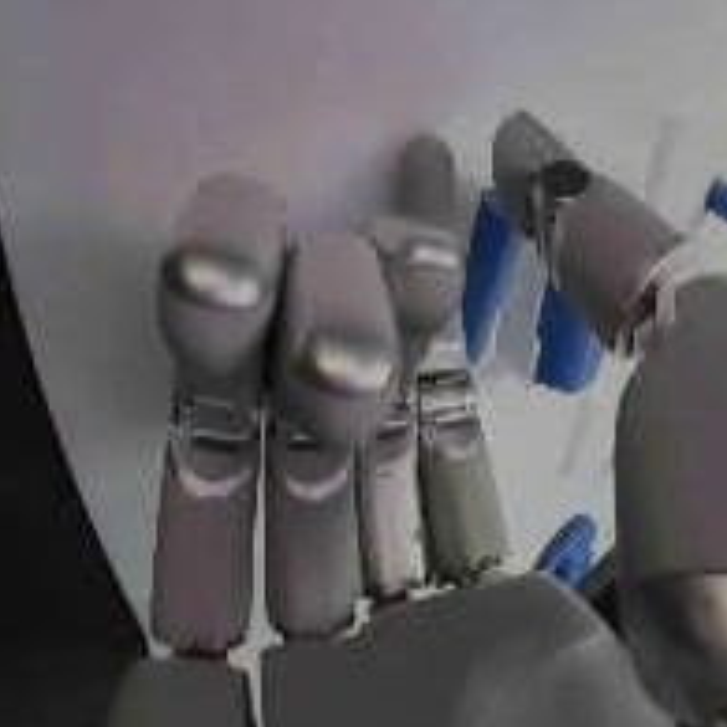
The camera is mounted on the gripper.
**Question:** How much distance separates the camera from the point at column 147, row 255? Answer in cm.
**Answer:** 11.3 cm

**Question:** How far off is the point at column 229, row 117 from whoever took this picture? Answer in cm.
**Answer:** 10.6 cm

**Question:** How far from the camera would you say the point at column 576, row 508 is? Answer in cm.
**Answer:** 31.5 cm

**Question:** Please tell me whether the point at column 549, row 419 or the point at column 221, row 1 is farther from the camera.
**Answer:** the point at column 549, row 419

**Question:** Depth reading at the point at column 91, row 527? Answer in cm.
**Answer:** 13.9 cm

